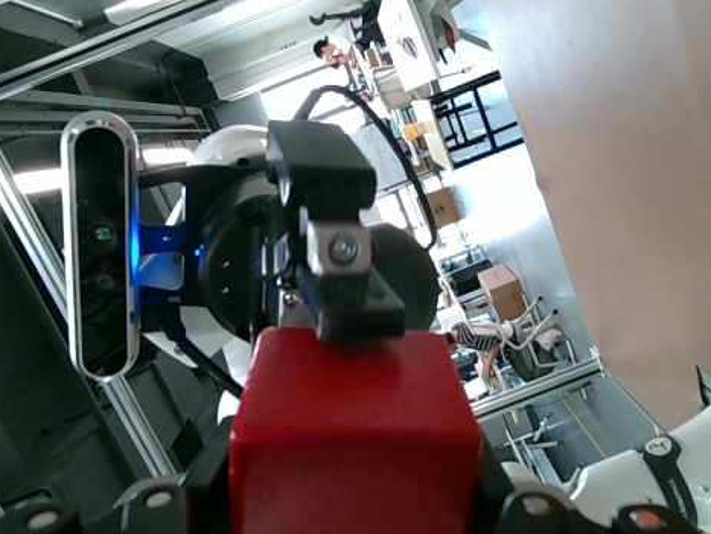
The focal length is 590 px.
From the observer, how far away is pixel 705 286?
0.747 meters

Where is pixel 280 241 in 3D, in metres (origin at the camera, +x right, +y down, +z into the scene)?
(-0.026, -0.009, 0.212)

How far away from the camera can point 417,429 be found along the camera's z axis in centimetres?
11.7

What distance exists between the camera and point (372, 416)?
0.120 metres

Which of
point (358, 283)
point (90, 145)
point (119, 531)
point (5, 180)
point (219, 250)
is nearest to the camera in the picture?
point (119, 531)

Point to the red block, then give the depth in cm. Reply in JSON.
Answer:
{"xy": [357, 473], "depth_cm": 11.7}

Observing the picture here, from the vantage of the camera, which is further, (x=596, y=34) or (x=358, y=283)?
(x=596, y=34)

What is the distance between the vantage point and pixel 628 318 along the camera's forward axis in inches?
43.71

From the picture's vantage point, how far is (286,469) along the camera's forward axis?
0.380 ft

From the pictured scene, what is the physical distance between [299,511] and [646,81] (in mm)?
728

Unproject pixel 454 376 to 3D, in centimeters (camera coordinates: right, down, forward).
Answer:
(2.3, 2.5, 13.7)

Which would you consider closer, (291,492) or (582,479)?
(291,492)

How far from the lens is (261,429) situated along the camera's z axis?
0.115 m

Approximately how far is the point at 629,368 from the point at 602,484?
50.2 centimetres

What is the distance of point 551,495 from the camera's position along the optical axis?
0.116m

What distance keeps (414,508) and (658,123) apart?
718 millimetres

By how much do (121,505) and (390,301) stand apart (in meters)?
0.073

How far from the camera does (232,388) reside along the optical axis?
11.98 inches
